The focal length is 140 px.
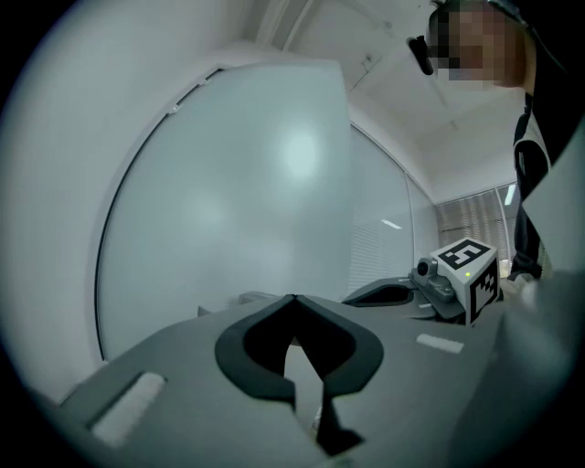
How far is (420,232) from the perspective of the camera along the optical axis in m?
1.22

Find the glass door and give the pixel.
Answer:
[266, 182]

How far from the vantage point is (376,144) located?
3.466 feet

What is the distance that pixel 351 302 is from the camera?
15.0cm

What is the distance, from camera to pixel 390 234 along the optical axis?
3.013 feet

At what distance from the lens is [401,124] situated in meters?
1.61

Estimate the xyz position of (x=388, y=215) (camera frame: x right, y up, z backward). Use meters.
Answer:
(0.748, 0.130, -0.940)

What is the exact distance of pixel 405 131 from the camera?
64.01 inches

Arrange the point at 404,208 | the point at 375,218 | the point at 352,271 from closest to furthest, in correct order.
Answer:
the point at 352,271 → the point at 375,218 → the point at 404,208

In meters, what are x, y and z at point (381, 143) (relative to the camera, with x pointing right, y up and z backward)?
(0.891, 0.883, -1.101)

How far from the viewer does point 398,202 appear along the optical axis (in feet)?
3.45

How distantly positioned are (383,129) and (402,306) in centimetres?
194.9

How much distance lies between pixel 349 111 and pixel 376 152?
1.480 feet

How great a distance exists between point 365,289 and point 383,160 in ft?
4.50

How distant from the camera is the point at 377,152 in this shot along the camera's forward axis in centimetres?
104.2

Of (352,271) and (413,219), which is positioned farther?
(413,219)

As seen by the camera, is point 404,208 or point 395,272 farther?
point 404,208

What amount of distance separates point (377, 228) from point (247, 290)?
0.91m
